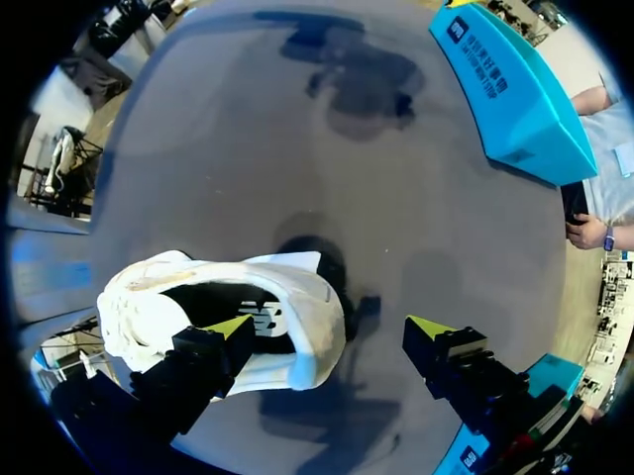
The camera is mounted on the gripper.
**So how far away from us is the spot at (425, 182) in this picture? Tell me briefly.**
From the viewpoint of this photo, the spot at (425, 182) is 21.1cm away.

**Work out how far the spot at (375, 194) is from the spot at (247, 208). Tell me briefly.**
The distance of the spot at (375, 194) from the spot at (247, 208) is about 13.0cm.

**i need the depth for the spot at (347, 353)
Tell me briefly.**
The spot at (347, 353) appears at a camera distance of 19.8cm.

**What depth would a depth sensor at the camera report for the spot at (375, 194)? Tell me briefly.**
The estimated depth of the spot at (375, 194) from the camera is 20.5cm.

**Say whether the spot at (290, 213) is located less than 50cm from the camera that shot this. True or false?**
true

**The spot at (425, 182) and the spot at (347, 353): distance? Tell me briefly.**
Going straight from the spot at (425, 182) to the spot at (347, 353) covers 20.6cm.

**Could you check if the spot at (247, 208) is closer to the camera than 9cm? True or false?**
false

